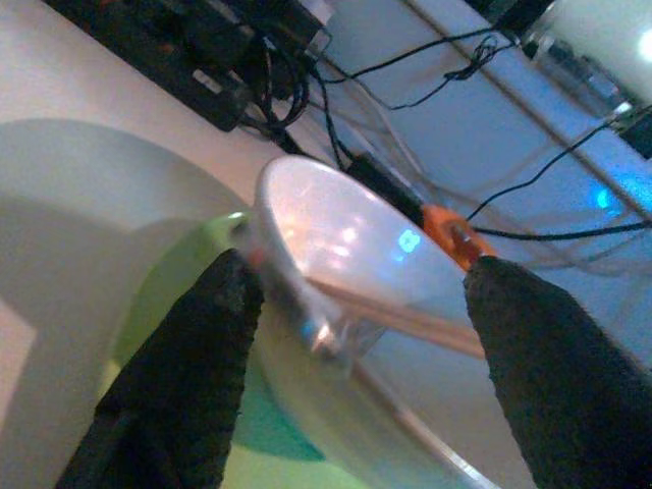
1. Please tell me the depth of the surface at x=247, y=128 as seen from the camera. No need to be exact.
Along the camera's viewing axis, the surface at x=247, y=128 is 385 mm out.
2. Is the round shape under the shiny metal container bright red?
No, the round shape under the metal container is green.
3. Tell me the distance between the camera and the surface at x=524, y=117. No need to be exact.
The estimated depth of the surface at x=524, y=117 from the camera is 479 mm.
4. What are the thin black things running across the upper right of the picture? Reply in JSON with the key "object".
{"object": "cables"}
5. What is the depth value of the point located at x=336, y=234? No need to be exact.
The camera is separated from the point located at x=336, y=234 by 197 mm.
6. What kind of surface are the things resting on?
They are on a pale, whitish flat surface.
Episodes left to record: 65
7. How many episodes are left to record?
65 episodes
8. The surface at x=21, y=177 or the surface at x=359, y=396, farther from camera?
Given the surface at x=21, y=177 and the surface at x=359, y=396, the farther one from the lens is the surface at x=21, y=177.
